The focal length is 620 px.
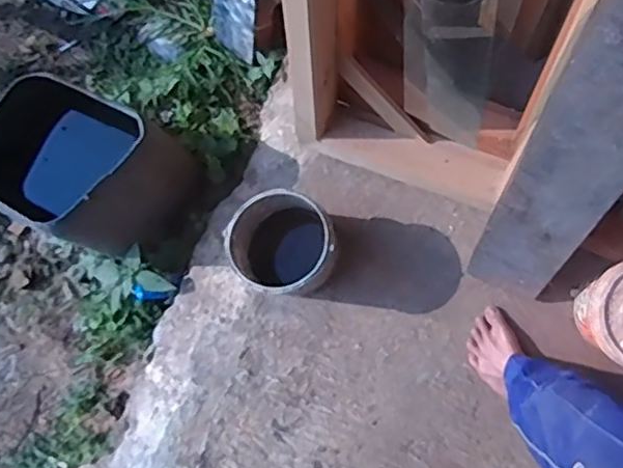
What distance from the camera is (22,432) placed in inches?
58.67

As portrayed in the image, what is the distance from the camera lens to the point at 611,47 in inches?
23.64

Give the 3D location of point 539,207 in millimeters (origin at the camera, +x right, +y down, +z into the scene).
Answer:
(360, -41, 922)

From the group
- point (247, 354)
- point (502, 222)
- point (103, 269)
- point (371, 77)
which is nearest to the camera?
point (502, 222)

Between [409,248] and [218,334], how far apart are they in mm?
422

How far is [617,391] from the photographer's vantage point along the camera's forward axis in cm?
117.1

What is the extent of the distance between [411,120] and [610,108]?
1.827ft

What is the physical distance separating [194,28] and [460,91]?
2.222 feet

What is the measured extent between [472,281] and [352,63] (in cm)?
50.8

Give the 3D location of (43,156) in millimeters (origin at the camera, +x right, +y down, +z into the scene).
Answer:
(-495, -156, 1313)

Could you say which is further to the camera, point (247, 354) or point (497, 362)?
point (247, 354)

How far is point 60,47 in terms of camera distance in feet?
5.37

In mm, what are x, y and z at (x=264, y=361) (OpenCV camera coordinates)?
(-80, 250, 1303)

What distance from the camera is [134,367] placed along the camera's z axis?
1444 mm

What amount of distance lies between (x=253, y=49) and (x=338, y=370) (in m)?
0.75

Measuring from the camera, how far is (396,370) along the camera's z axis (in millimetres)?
1261

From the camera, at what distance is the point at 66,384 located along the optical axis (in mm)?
1473

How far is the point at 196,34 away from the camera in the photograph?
1.54 metres

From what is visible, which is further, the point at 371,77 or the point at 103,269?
the point at 103,269

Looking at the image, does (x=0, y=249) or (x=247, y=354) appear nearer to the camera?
(x=247, y=354)

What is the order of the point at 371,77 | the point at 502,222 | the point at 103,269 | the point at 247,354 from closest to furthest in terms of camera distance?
the point at 502,222 < the point at 371,77 < the point at 247,354 < the point at 103,269

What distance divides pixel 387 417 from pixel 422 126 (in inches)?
23.14

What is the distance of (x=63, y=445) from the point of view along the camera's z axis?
56.65 inches
